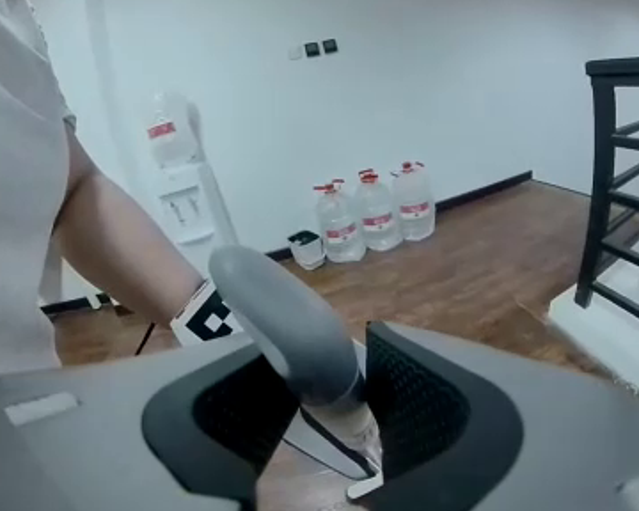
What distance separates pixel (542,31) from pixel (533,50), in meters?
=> Around 0.270 meters, point to point.
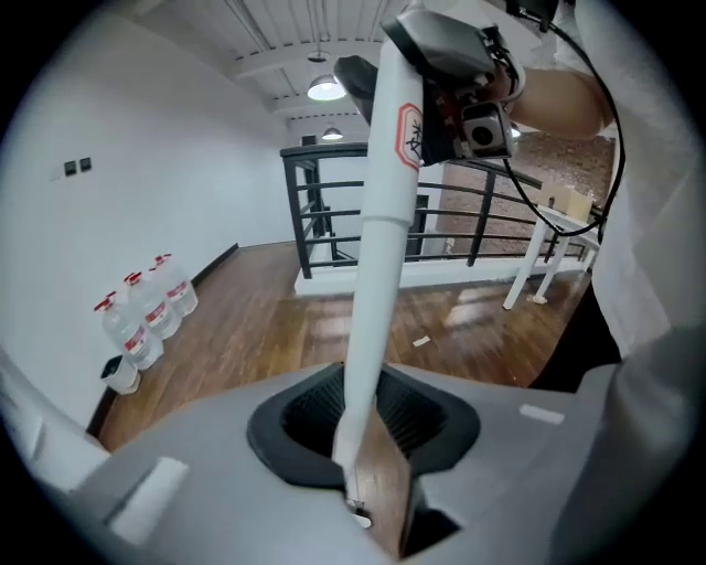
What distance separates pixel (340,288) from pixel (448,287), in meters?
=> Around 0.901 meters, point to point.
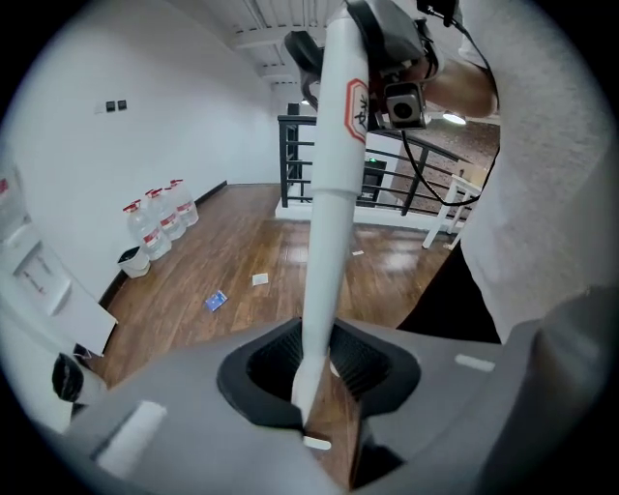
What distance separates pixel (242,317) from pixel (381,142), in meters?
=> Around 7.367 meters, point to point.
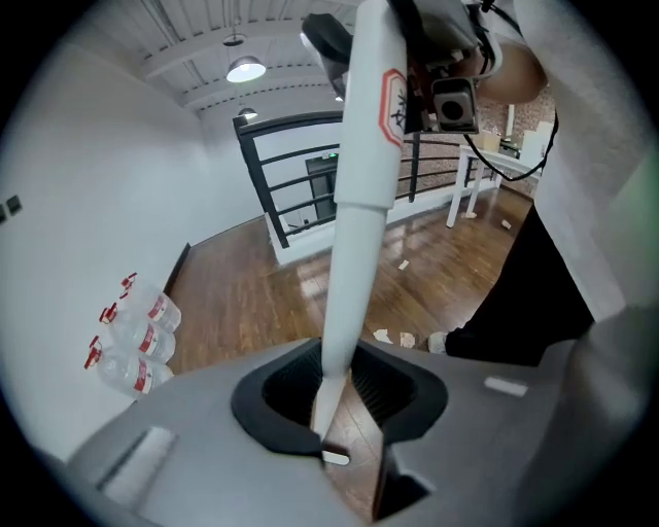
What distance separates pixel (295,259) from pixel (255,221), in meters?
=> Around 1.228 meters, point to point.
